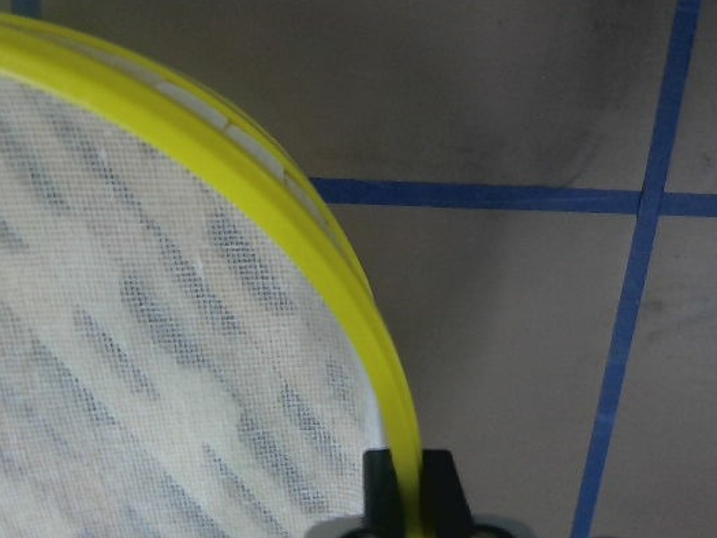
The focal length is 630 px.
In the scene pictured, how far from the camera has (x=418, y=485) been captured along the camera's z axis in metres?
0.148

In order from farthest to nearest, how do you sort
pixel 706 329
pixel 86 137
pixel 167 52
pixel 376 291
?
1. pixel 706 329
2. pixel 376 291
3. pixel 167 52
4. pixel 86 137

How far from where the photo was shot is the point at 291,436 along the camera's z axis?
176 millimetres

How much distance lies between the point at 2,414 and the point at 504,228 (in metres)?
0.188

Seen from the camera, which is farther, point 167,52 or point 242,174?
point 167,52

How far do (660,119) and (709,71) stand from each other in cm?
2.6

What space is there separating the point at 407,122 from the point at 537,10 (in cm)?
6.4

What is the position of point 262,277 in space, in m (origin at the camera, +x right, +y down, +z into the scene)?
(-0.024, 0.002, 0.159)

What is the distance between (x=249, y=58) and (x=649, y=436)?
0.822 feet

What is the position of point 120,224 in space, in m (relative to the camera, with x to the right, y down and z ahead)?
(-0.058, -0.011, 0.155)

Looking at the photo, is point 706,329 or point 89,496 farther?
point 706,329

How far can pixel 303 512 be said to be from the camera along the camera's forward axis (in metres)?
0.184

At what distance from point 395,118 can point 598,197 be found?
0.304 ft

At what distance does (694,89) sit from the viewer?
25.1 centimetres

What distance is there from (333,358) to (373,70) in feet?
0.392

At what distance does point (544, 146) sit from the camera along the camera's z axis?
25.1cm

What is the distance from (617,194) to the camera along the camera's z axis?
261 mm

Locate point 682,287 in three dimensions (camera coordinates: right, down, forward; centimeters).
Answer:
(14.4, 0.8, 27.9)

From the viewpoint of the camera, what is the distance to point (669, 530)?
325mm

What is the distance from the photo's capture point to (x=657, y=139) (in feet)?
0.839

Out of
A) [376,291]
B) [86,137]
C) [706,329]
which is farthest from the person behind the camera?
[706,329]

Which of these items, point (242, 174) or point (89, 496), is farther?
point (89, 496)

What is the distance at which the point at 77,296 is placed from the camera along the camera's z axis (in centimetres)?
16.1
